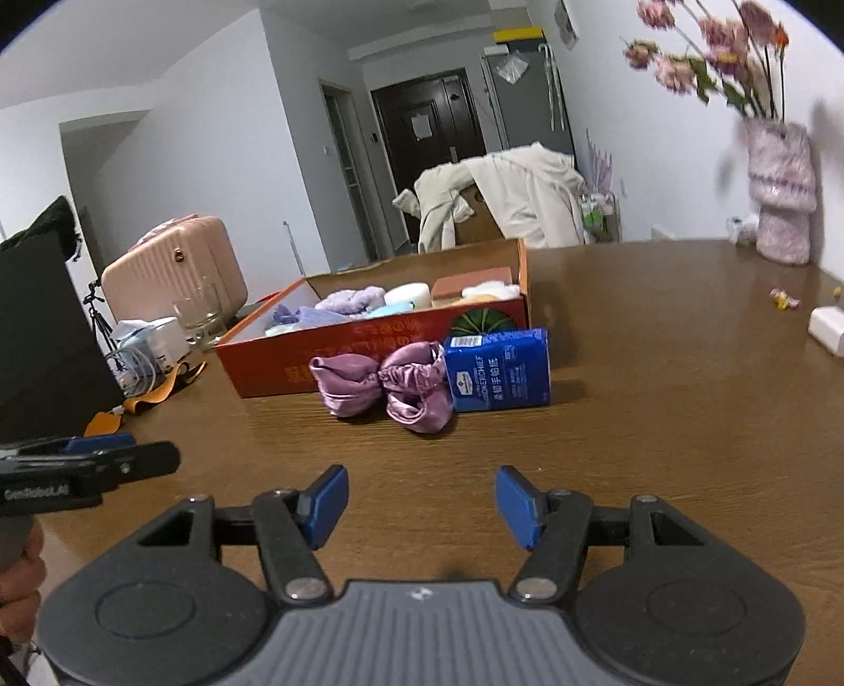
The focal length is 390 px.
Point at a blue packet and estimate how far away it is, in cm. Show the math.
Location: (494, 370)
Edge pixels: (448, 376), (549, 366)
Size in pixels = sqrt((549 - 448)^2 + (376 - 366)^2) = 101 px
Real size: about 7.4 cm
Depth = focal length * real size / size in pixels = 390 * 7.4 / 101 = 28.6 cm
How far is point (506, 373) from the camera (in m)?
0.275
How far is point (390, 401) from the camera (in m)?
0.303
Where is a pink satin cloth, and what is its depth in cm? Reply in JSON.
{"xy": [353, 382], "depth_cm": 30.9}
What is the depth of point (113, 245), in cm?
304.0
